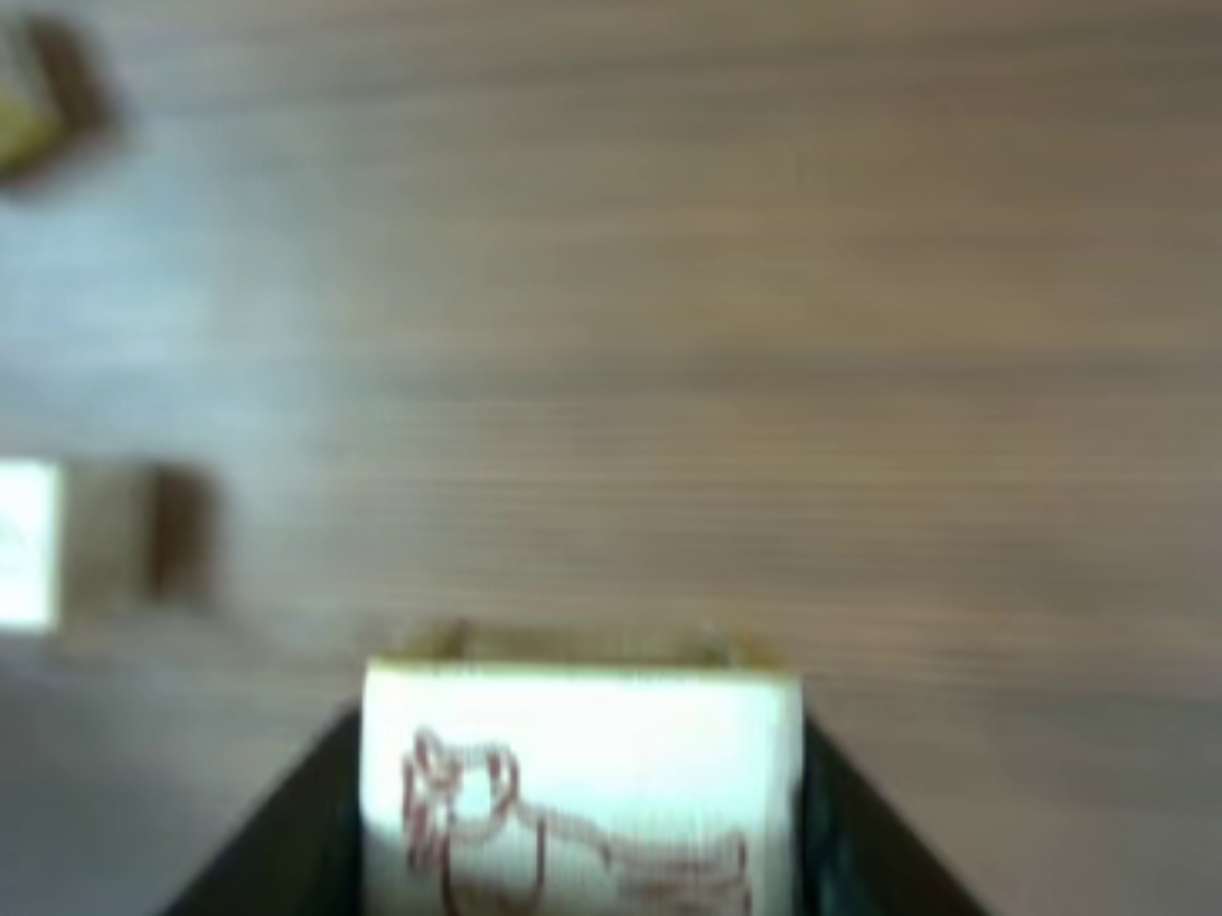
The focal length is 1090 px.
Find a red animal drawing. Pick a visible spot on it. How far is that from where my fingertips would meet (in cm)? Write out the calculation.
Where the fingertips would meet: at (578, 759), depth ≈ 9.5 cm
Red animal drawing: at (491, 837), depth ≈ 7.3 cm
Forward = object depth - fingertip depth = 7.3 - 9.5 = -2.2 cm
Right of the fingertips ≈ -0.6 cm
Down from the fingertips ≈ -0.3 cm
Straight-line distance = √(forward² + right² + down²) = √((-2.2)² + (-0.6)² + (-0.3)²) = 2.3 cm
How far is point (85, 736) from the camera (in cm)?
22.3
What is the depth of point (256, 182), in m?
0.224
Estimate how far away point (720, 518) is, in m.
0.200
